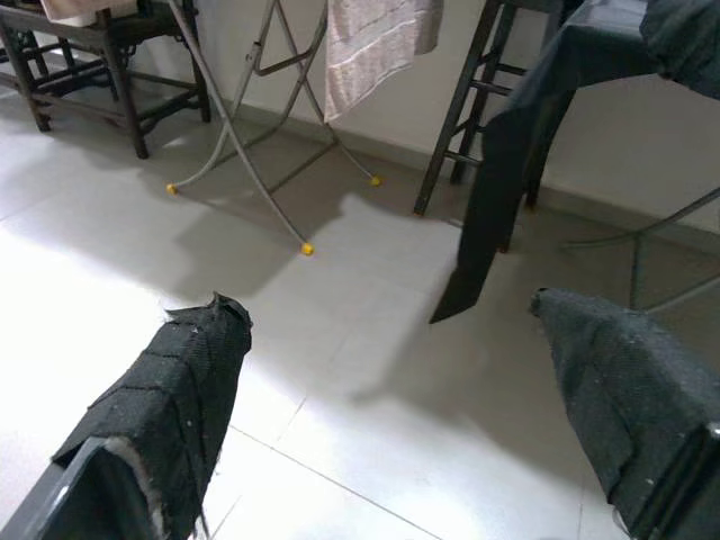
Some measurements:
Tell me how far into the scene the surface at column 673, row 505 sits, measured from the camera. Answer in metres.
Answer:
0.064 metres.
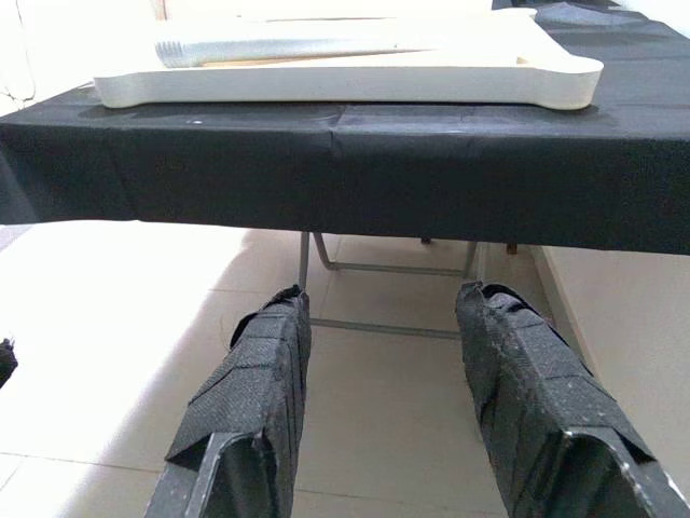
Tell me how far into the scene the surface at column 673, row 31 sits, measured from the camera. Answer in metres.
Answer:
0.665 metres.
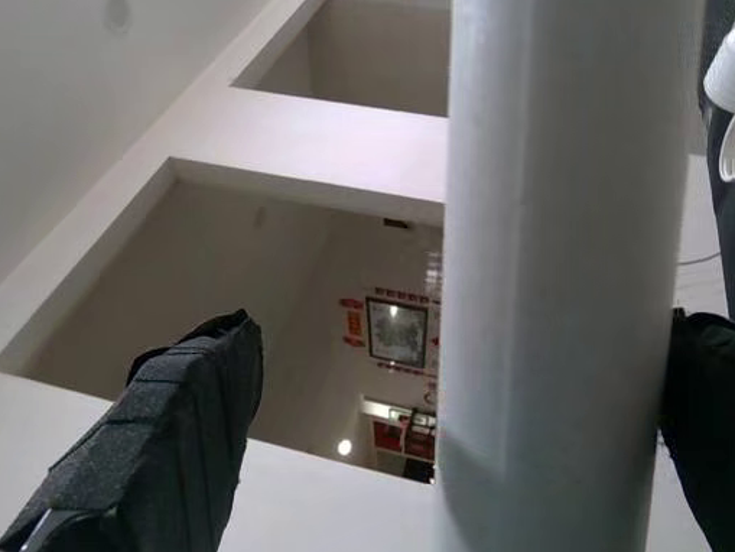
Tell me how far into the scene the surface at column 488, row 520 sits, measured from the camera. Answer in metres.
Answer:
0.082 metres.
